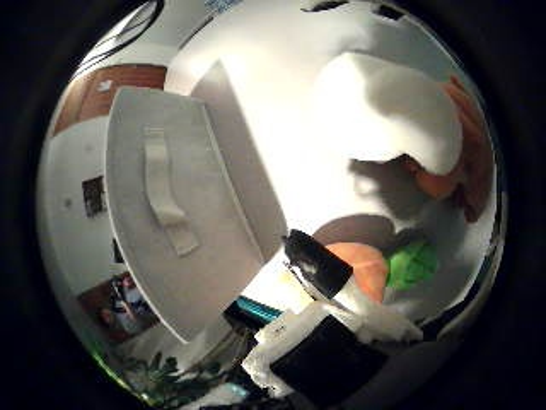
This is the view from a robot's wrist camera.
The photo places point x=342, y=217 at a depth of 0.13 metres.
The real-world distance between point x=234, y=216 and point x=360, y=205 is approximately 0.16 metres.
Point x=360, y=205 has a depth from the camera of 0.12 metres.
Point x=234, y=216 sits 0.18 metres from the camera.
